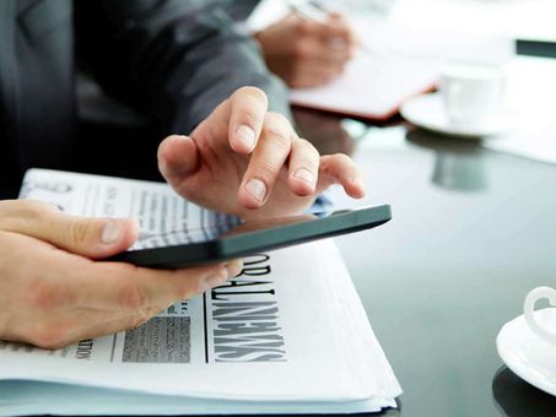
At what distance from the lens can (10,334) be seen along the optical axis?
22.6 inches

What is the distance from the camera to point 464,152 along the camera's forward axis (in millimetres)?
1068

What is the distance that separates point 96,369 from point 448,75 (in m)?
0.72

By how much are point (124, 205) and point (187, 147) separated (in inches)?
3.1

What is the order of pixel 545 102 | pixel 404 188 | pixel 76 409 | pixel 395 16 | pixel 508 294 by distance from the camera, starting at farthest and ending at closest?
pixel 395 16 → pixel 545 102 → pixel 404 188 → pixel 508 294 → pixel 76 409

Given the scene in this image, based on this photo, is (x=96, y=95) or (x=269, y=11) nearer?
(x=96, y=95)

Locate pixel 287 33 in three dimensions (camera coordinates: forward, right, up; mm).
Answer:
(1308, 14, 250)

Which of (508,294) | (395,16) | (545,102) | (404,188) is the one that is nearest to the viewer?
(508,294)

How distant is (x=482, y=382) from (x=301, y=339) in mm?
123

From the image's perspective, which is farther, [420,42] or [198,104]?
[420,42]

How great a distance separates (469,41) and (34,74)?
2.14 feet

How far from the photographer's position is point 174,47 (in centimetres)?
121

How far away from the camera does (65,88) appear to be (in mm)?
1232

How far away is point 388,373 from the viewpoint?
0.58 m

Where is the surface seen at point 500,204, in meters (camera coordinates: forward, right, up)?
(0.92, 0.22, 0.00)

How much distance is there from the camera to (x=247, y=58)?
114 cm

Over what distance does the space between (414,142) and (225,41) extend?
0.28 meters

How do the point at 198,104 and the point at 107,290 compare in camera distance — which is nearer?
the point at 107,290

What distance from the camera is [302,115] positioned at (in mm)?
1179

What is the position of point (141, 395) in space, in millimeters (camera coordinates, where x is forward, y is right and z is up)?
(544, -81, -111)

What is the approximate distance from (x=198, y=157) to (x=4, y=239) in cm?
27

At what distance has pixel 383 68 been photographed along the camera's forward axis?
1.33 m

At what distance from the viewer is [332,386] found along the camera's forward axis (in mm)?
548
